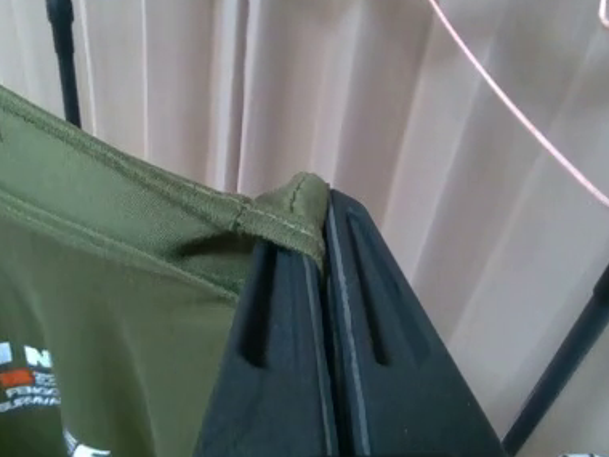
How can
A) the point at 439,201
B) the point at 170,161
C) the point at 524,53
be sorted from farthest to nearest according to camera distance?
the point at 170,161
the point at 439,201
the point at 524,53

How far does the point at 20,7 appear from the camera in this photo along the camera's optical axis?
93.1cm

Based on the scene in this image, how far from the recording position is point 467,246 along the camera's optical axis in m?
0.81

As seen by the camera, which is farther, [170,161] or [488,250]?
[170,161]

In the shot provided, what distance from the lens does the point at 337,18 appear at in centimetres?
70.4

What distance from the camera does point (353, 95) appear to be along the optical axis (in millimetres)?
755

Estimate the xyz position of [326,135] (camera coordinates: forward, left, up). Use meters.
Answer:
(0.808, -0.033, 0.142)

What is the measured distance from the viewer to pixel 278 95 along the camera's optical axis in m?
0.81

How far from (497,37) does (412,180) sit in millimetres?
229

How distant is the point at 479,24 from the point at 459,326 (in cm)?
48.5

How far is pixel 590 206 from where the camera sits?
0.70 m

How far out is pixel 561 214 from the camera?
716mm

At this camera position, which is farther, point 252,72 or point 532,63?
point 252,72

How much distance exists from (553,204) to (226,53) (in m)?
0.52

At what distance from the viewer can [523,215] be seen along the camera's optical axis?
0.74m

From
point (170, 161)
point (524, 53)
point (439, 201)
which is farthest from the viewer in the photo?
point (170, 161)

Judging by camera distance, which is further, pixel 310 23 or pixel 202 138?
pixel 202 138

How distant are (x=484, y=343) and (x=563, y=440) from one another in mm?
221

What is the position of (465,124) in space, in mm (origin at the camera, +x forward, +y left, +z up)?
(710, -215, 138)

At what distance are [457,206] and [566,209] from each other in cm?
14.1

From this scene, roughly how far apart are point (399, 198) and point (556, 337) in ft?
1.05

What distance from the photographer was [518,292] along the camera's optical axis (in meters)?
0.81

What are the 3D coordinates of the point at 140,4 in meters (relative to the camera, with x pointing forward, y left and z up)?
(0.825, 0.262, 0.359)
